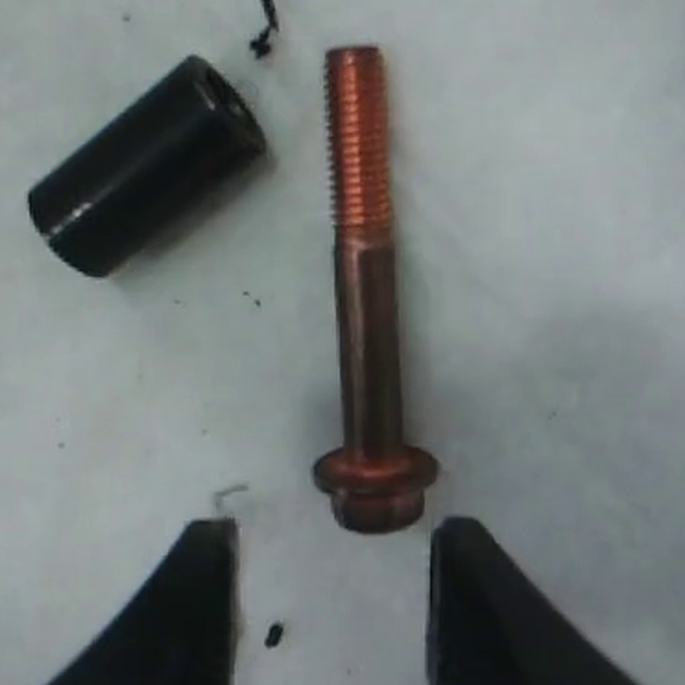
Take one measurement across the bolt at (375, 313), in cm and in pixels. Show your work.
Actual size ≈ 8.3 cm
Endpoints: (375, 47), (375, 532)
Size in pixels = 532 - 47 = 485 px
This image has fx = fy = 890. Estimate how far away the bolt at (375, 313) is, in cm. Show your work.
Distance = focal length * actual size / size in pixels = 890 * 8.3 / 485 = 15.2 cm
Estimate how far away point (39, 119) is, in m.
0.162
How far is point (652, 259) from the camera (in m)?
0.151
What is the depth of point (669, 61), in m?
0.142
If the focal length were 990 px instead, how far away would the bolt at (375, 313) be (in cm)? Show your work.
Distance = focal length * actual size / size in pixels = 990 * 8.3 / 485 = 16.9 cm
